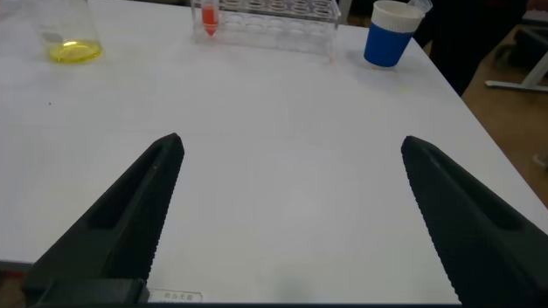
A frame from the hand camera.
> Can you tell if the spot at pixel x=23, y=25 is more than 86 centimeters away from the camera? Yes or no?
No
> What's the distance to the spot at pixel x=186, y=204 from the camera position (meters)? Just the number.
0.257
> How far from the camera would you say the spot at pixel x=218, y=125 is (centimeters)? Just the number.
34.1
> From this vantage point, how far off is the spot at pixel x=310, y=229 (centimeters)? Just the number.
25.1
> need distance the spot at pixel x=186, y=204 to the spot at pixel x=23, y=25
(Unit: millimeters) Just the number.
492
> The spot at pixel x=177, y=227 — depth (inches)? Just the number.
9.4
